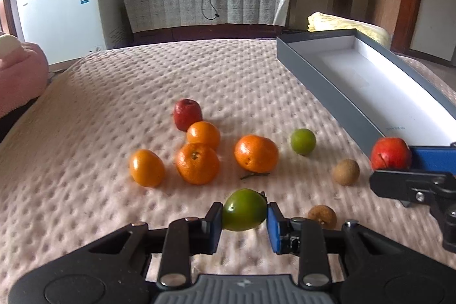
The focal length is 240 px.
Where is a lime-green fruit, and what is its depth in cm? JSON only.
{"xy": [302, 142], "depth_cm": 23.4}
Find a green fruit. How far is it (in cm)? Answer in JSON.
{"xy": [244, 209], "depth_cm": 14.0}
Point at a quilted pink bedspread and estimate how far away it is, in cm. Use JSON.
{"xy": [116, 104], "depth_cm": 31.5}
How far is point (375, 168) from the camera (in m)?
0.144
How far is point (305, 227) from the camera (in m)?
0.096
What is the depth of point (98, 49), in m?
1.416
